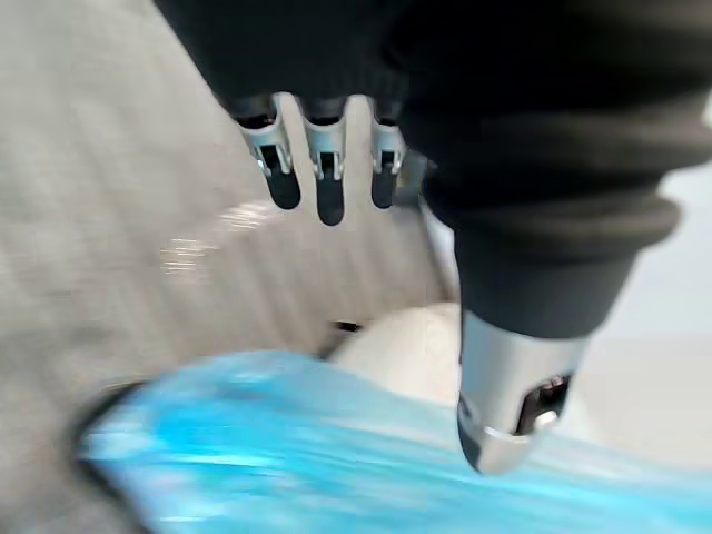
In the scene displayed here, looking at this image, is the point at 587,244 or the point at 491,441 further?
the point at 491,441

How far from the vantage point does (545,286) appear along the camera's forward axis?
0.051 m

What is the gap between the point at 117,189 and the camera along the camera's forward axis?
1.919 ft

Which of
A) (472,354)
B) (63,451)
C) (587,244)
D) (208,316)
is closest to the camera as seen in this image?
(587,244)

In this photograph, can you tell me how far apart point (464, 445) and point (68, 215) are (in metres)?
0.671

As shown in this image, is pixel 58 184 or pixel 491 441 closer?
pixel 491 441

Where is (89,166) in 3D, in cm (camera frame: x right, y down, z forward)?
(-45.8, -18.1, 55.5)

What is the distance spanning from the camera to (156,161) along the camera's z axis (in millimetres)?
650

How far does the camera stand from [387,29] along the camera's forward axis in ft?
0.170

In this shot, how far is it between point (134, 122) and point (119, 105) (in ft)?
0.110

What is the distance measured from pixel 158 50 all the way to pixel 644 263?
1687 millimetres

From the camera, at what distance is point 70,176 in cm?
53.2

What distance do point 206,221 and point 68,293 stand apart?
0.279 meters

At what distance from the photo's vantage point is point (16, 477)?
42.4 centimetres

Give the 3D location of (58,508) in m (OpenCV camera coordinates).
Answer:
(-0.427, 0.324, 0.454)

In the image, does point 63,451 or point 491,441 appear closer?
point 491,441

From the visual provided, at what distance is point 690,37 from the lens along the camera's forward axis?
0.037 meters

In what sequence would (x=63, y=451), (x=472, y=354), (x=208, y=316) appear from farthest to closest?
(x=208, y=316) → (x=63, y=451) → (x=472, y=354)

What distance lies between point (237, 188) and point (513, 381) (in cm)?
84.6

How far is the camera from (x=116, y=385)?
0.540 meters

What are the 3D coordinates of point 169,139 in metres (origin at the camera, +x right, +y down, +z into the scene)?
(-0.397, -0.275, 0.679)

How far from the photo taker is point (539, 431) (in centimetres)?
6.7

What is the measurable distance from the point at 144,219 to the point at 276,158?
0.590 meters
